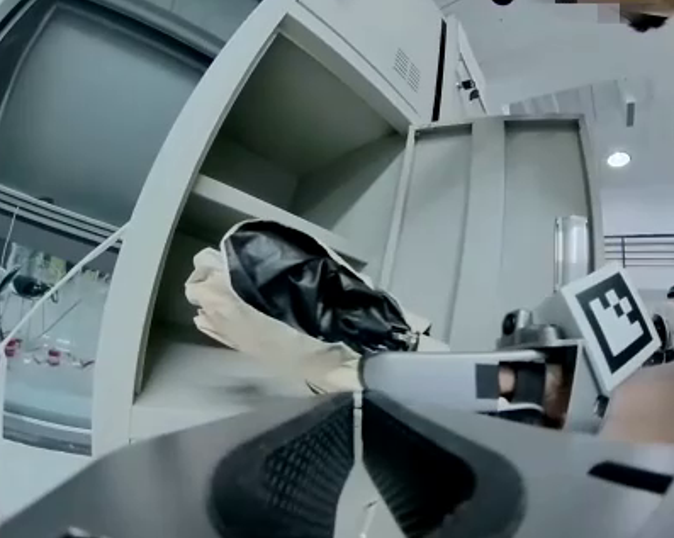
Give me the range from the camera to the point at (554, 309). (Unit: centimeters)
12.7 centimeters
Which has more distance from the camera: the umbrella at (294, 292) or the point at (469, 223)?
the point at (469, 223)
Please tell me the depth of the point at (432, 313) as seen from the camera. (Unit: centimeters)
28.3 centimeters
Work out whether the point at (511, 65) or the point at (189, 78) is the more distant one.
the point at (511, 65)
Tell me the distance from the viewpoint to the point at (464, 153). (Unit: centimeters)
30.2 centimeters
